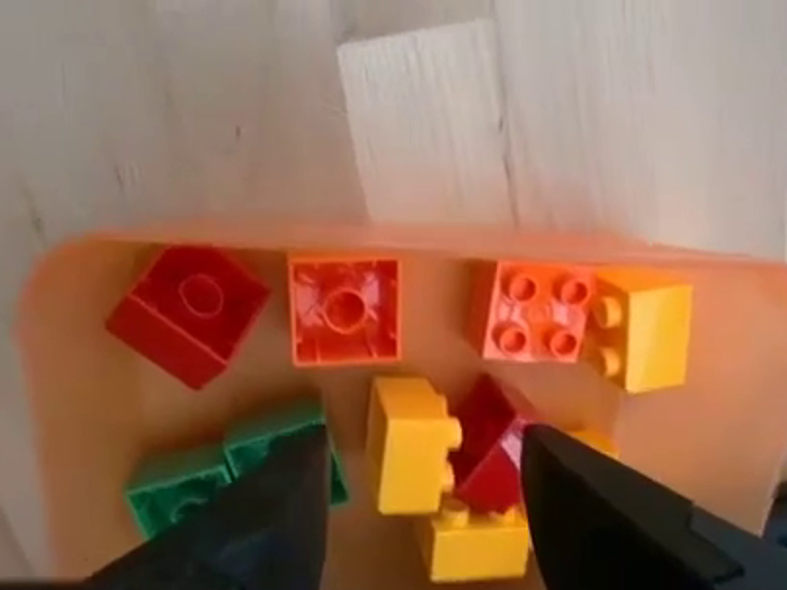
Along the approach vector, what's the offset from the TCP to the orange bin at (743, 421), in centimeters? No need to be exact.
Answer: 6 cm.
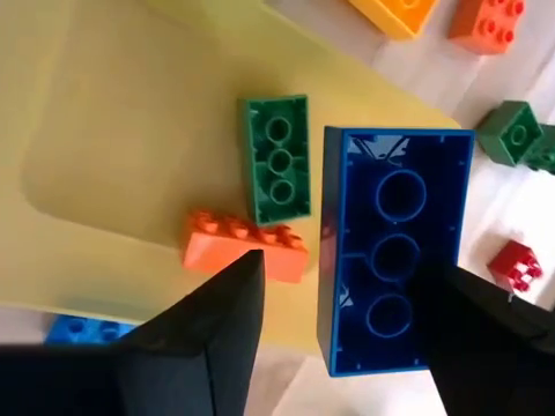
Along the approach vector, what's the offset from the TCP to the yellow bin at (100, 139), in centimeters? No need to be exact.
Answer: 8 cm.
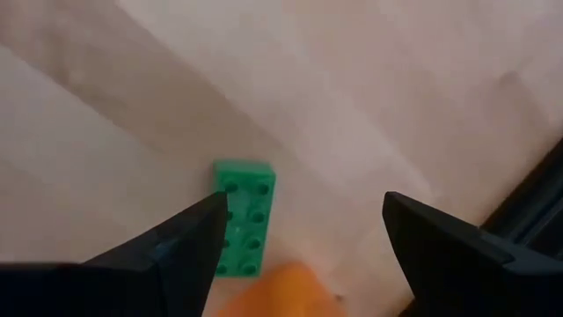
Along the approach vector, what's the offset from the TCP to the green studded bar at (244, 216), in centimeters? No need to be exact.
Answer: 4 cm.
